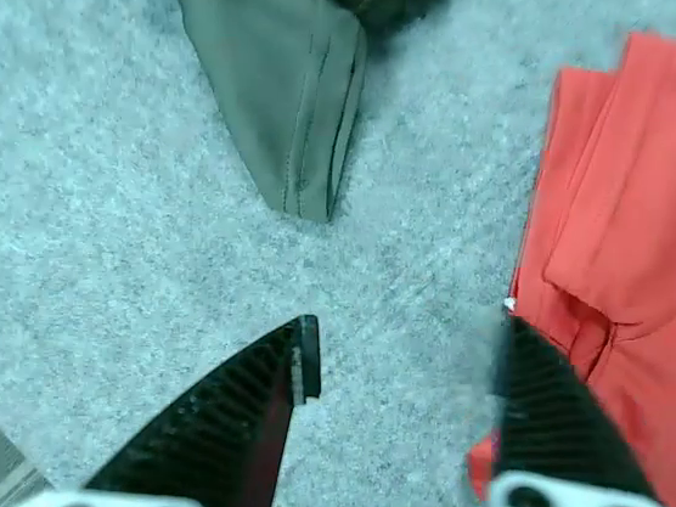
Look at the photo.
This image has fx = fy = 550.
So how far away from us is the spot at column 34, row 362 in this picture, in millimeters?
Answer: 242 mm
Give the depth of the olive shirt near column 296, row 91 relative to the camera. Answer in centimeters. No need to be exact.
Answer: 21 cm
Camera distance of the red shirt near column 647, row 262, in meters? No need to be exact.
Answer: 0.21 m
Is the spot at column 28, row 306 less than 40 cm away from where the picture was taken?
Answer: yes
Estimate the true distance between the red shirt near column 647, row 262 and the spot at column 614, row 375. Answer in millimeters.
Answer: 47 mm
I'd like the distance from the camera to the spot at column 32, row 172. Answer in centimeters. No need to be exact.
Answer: 23 cm
